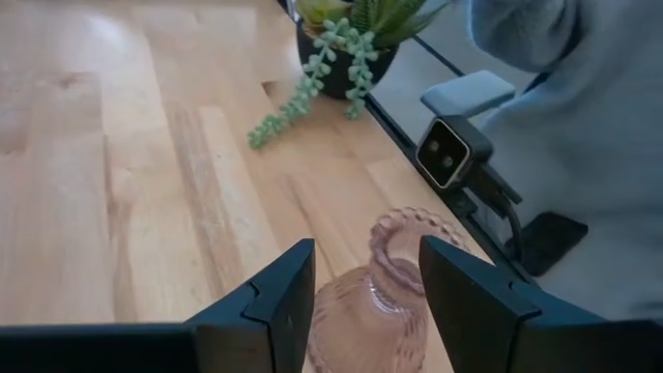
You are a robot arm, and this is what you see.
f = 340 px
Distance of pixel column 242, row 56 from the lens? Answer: 15in.
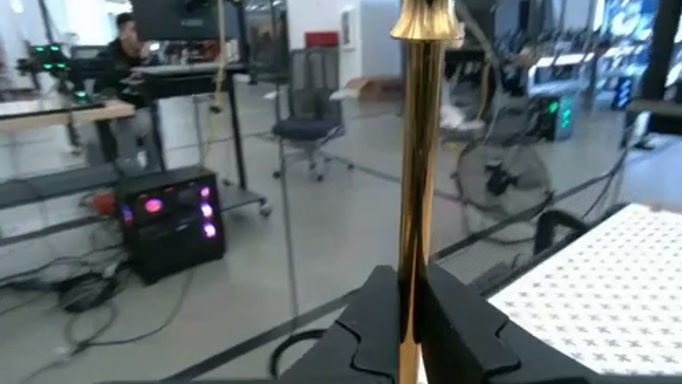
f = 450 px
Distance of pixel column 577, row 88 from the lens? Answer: 185in.
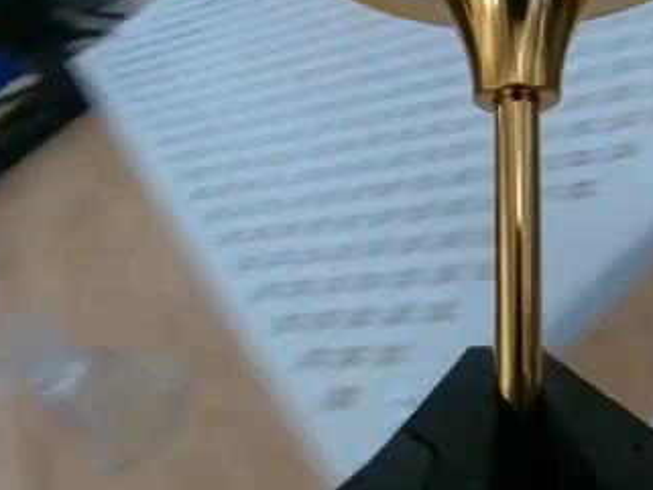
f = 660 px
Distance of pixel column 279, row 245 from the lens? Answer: 8in.
